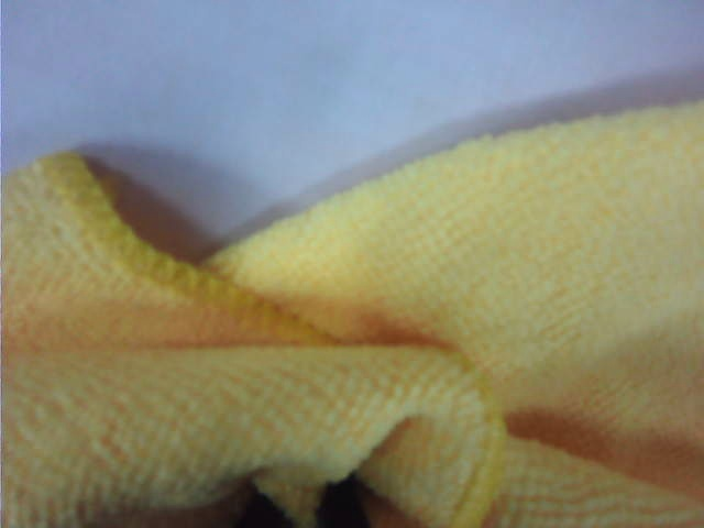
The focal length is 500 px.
the rag at (363, 364) depth estimate = 76 mm
the spot at (416, 201) depth estimate = 84 mm
the spot at (537, 271) observed depth = 85 mm
